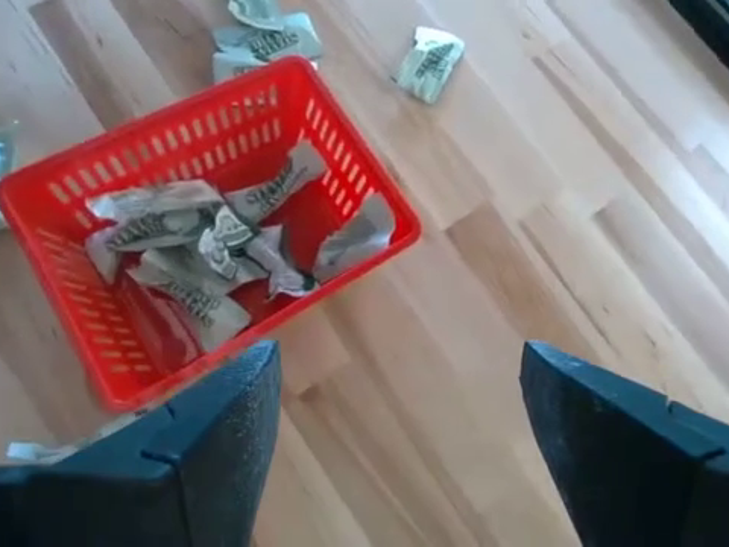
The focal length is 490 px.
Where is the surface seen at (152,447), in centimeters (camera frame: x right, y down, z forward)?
(-2.7, 2.2, 6.2)

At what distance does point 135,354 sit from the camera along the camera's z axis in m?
0.231

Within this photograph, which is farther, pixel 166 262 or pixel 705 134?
pixel 705 134

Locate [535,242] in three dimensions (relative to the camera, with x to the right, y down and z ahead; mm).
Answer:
(105, -19, 304)

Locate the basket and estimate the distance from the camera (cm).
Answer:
(195, 228), 25.4 cm

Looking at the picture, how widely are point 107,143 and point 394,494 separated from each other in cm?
21.6

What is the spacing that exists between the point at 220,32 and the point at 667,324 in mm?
330

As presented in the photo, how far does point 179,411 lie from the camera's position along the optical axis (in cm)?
7.2

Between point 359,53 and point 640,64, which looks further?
point 640,64

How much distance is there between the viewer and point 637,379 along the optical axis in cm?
29.0

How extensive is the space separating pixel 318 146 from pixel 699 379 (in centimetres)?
26.5

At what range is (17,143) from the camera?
264 mm

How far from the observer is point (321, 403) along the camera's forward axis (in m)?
0.255

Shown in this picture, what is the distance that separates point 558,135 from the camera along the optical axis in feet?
1.080

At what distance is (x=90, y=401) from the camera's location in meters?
0.235

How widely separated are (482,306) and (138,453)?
246mm

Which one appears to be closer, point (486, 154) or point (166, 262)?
point (166, 262)

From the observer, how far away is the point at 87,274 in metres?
0.233
